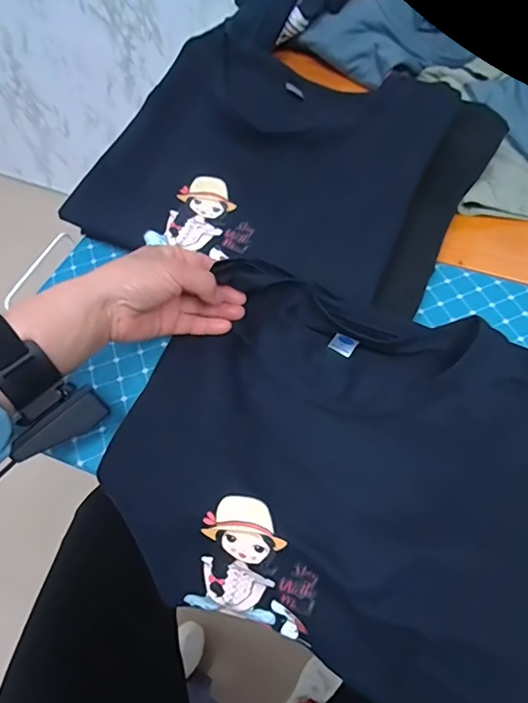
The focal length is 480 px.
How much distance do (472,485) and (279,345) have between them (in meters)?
0.18

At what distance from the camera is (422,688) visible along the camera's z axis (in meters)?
0.28

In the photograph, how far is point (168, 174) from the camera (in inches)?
18.47

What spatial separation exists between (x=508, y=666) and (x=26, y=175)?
1995 mm

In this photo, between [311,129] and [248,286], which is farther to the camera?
[311,129]

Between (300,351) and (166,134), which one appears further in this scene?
(166,134)

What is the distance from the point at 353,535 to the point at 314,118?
1.371ft

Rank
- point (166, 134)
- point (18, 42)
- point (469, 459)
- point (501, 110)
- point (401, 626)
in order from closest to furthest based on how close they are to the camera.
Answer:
point (401, 626), point (469, 459), point (166, 134), point (501, 110), point (18, 42)

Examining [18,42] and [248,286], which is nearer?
[248,286]

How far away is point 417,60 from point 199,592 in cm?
65.3

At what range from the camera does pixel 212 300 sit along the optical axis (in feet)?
1.25

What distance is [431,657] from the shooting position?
11.18 inches

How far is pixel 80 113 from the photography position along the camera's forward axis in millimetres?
1385

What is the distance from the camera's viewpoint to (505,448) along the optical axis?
1.117 ft

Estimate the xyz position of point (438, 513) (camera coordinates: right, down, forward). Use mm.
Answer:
(116, 109, 320)

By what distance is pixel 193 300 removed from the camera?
41.4 centimetres

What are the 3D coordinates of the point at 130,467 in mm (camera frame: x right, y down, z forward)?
(-97, 84, 345)

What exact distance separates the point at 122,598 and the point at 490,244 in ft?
1.79

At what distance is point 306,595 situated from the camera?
0.32 metres

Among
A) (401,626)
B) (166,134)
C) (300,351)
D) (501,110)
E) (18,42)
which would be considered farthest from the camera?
(18,42)

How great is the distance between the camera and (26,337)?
0.31m

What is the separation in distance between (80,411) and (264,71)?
0.44 metres

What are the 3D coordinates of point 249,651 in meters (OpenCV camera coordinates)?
(-0.028, 0.573, 0.915)
